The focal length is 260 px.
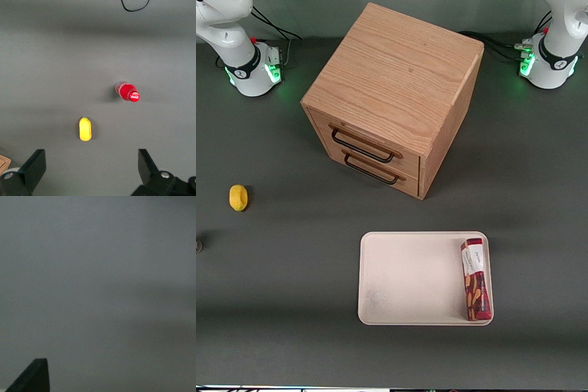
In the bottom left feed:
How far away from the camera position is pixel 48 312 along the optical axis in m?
0.526

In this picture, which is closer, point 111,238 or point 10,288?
point 111,238

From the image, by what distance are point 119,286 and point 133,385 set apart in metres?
0.209

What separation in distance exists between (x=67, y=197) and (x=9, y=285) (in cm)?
19.6

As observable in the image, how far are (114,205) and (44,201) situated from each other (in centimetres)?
12.4

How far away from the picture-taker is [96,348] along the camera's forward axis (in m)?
0.534

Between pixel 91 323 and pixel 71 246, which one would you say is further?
pixel 91 323

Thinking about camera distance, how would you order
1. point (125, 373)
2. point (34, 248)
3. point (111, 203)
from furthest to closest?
point (125, 373)
point (34, 248)
point (111, 203)

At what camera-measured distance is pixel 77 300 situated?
514 millimetres

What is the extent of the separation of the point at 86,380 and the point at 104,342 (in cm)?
9.0

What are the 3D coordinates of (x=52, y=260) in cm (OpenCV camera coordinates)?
(-8.3, -6.2, 50.1)

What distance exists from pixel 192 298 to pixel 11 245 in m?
0.352

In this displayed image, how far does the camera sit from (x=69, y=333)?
532mm

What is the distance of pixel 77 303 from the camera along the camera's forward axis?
516 mm

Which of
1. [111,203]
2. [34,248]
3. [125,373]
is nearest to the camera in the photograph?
[111,203]

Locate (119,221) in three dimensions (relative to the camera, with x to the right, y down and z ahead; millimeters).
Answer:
(38, -131, 468)

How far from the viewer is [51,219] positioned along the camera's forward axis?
481 millimetres

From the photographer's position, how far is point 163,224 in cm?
46.0

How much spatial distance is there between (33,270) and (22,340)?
141mm

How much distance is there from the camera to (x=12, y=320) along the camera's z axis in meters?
0.538

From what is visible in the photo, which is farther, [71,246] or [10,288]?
[10,288]

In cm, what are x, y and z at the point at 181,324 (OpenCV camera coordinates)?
(16.5, 6.2, 50.3)

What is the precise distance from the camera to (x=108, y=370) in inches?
21.37
